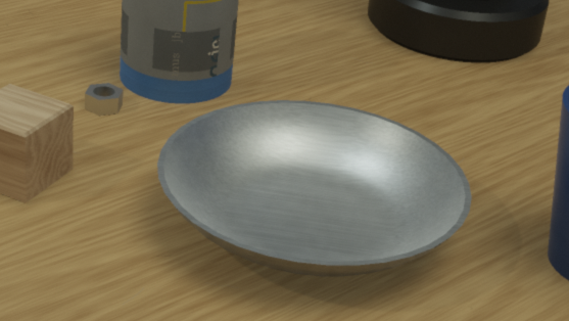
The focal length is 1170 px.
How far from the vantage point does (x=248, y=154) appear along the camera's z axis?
61.4cm

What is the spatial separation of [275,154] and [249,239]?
74 millimetres

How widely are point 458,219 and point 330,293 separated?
69 millimetres

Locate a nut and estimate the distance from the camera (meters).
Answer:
(103, 99), 0.652 meters

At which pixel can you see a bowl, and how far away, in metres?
(314, 186), 0.606 metres

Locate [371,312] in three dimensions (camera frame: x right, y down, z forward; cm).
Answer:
(3.9, 6.8, 52.5)

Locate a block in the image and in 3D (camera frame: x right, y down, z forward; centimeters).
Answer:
(16,142), at (-12.7, -0.9, 55.6)

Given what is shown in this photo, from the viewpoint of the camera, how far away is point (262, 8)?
0.812 meters

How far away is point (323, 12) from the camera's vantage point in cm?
81.6

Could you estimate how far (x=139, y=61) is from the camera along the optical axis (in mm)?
672

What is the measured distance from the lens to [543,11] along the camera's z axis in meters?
0.778

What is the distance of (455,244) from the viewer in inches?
22.81

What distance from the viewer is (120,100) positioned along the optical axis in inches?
26.00

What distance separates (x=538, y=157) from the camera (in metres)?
0.666

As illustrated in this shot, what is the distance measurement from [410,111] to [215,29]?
0.419 ft

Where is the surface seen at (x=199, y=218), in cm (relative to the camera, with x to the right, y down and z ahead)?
(-4.0, 2.7, 55.4)
